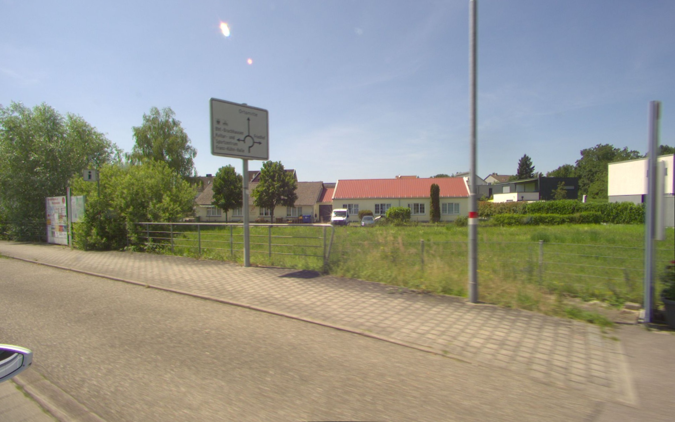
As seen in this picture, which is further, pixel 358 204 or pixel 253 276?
pixel 358 204

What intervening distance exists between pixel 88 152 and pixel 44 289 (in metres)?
14.2

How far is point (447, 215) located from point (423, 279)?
4650 centimetres

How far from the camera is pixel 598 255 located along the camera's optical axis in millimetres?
14426

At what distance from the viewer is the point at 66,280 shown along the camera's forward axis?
771cm

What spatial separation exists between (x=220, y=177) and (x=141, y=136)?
9921 millimetres

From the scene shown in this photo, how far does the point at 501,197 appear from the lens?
64.1 m

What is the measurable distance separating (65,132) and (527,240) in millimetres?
28559

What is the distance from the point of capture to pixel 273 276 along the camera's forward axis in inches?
283

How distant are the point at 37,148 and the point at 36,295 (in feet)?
51.9

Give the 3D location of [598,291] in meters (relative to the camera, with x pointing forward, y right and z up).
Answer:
(7.03, 5.30, -1.45)

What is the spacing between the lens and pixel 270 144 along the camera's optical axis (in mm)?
8611

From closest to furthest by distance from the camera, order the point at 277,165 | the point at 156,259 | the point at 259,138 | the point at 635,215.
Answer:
the point at 259,138 < the point at 156,259 < the point at 635,215 < the point at 277,165

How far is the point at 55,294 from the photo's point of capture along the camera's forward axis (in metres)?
6.50

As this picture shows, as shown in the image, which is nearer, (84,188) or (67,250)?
(67,250)

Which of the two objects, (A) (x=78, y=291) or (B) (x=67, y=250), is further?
(B) (x=67, y=250)

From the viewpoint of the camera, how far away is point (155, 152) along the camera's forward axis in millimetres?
39101

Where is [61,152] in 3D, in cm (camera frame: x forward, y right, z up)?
(1675, -1340, 305)

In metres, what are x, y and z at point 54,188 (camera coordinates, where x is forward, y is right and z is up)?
(17.48, -14.34, 1.41)

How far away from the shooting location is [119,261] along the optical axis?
9.81 metres

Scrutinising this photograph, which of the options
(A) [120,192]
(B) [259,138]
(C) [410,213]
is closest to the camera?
(B) [259,138]

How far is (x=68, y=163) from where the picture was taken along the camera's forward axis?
1718cm

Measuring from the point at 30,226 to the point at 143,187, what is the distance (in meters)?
10.8
